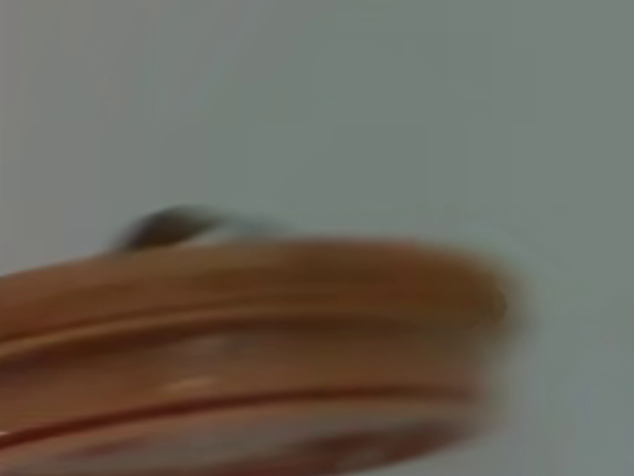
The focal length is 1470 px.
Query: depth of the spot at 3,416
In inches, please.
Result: 12.1 in.
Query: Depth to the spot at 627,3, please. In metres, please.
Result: 0.406 m.
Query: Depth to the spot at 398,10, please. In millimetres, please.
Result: 439 mm.
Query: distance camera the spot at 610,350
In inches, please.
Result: 16.0 in.
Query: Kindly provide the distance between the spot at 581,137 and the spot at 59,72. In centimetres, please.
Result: 17.4 cm.
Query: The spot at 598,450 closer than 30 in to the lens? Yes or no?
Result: Yes.
